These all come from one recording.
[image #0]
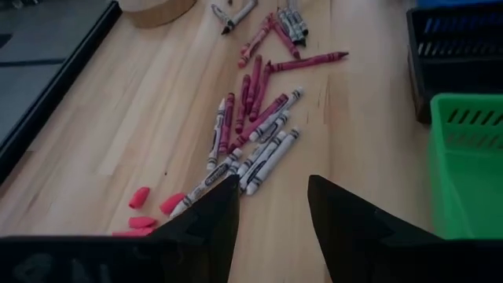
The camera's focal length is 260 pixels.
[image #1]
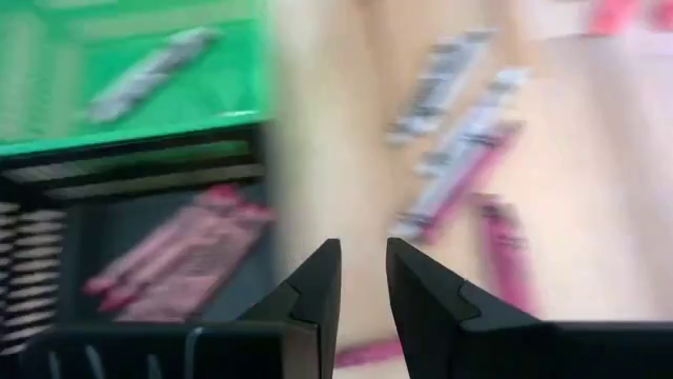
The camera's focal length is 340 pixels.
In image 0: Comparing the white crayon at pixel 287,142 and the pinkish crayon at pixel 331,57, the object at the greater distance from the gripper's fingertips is the pinkish crayon.
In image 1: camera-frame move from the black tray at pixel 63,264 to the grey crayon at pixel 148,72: 0.04 m right, 0.12 m up and 0.02 m forward
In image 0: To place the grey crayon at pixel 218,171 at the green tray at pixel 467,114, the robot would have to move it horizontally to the right in the image.
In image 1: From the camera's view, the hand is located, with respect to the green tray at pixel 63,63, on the right.
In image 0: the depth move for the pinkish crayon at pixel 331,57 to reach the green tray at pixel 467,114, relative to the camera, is closer
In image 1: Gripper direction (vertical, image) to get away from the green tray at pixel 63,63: down.
